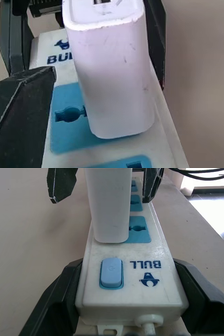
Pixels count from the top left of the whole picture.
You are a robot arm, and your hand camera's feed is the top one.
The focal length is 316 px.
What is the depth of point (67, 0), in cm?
10.1
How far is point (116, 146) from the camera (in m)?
0.106
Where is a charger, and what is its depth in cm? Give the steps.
Position in the image: (110, 50)
Edges: (72, 58), (147, 47)
Span in the image = √((147 − 72)² + (58 − 47)²) = 76 px
True span ≈ 2.3 cm
Depth = focal length × true span ÷ span in the image = 316 × 2.3 ÷ 76 = 9.6 cm
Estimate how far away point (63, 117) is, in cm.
11.9
